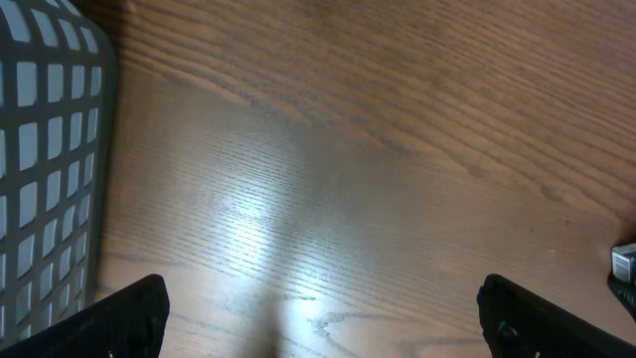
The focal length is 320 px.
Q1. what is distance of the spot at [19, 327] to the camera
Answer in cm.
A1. Around 21.5 cm

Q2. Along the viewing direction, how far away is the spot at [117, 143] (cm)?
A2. Around 30.4 cm

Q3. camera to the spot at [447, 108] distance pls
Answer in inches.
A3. Around 11.9 in

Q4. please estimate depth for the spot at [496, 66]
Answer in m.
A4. Around 0.293 m

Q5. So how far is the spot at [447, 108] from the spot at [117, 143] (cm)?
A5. Around 31.4 cm

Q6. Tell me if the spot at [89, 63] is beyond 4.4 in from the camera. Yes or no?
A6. Yes

